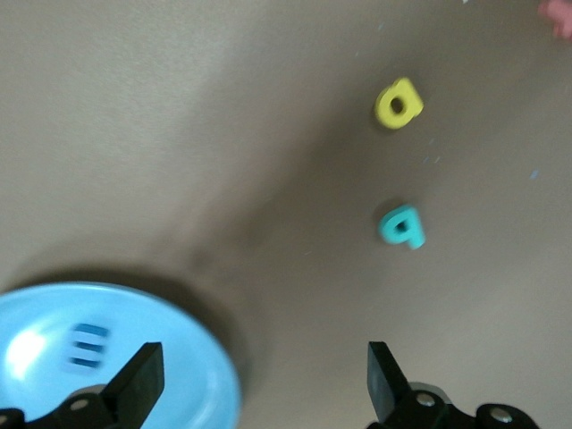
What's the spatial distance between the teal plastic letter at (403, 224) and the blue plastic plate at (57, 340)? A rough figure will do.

253 mm

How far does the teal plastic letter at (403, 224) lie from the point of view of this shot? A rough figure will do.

245 mm

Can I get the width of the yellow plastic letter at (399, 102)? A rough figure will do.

29 mm

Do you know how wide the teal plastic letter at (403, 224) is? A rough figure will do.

28 mm

